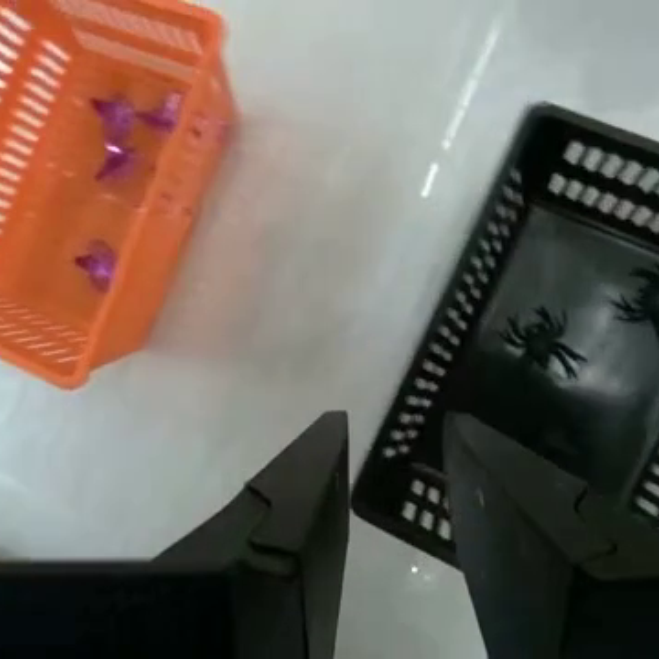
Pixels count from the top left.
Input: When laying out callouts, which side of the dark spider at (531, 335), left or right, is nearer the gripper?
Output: left
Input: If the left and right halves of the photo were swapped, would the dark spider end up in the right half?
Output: no
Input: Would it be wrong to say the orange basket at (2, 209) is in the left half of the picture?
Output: no
